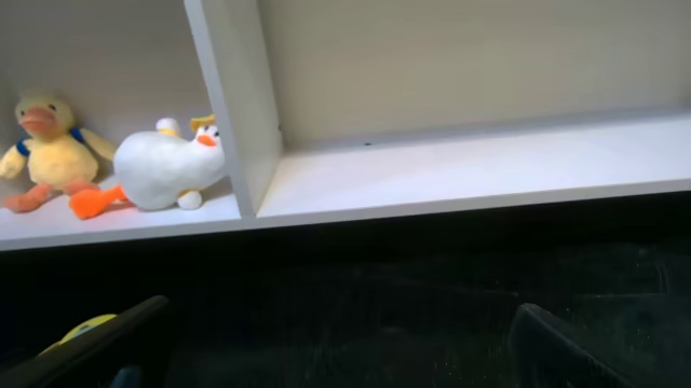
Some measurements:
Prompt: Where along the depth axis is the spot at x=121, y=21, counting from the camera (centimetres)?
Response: 39.3 centimetres

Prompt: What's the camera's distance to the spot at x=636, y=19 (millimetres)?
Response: 416 millimetres

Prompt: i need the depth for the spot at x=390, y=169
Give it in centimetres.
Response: 37.8 centimetres

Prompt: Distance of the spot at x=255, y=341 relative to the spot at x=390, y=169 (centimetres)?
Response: 21.2 centimetres

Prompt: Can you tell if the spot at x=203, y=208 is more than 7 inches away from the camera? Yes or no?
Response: yes

